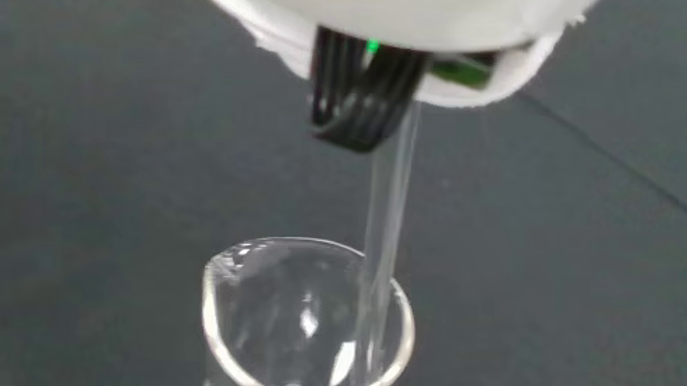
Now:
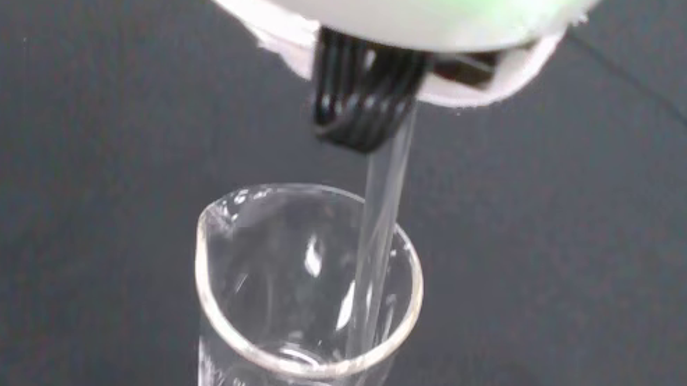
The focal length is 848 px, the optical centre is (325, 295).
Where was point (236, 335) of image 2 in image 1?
[242, 372]
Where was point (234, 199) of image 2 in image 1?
[238, 251]
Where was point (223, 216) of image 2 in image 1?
[229, 266]
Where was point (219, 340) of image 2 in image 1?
[225, 379]
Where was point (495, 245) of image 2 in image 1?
[481, 301]
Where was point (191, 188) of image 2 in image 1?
[194, 248]
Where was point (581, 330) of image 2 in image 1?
[565, 381]
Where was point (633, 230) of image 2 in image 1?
[611, 287]
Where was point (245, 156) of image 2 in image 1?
[246, 219]
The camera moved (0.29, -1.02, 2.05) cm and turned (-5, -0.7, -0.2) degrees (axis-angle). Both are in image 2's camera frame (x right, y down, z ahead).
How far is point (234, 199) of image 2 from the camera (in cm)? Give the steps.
Match in image 1: (238, 251)
Lens distortion: small
Without the rotation = (238, 251) rotated by (5, 0.7, 0.2) degrees = (248, 176)
Parallax in y = 176 - 199 = -23 px
Pixels from centre = 176 - 295 = -119 px
Depth = (focal length × move down - pixels from centre × move ahead) / parallax = (848 × (-1.02) - (-119) × 2.05) / (-23) = (-864.96 - (-243.95)) / (-23) = -621.01 / (-23) = 27.0 cm
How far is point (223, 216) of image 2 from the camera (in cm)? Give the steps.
Match in image 1: (229, 266)
Lens distortion: small
Without the rotation = (229, 266) rotated by (5, 0.7, 0.2) degrees = (239, 191)
Parallax in y = 191 - 216 = -25 px
Pixels from centre = 191 - 295 = -104 px
Depth = (focal length × move down - pixels from centre × move ahead) / parallax = (848 × (-1.02) - (-104) × 2.05) / (-25) = (-864.96 - (-213.2)) / (-25) = -651.76 / (-25) = 26.1 cm
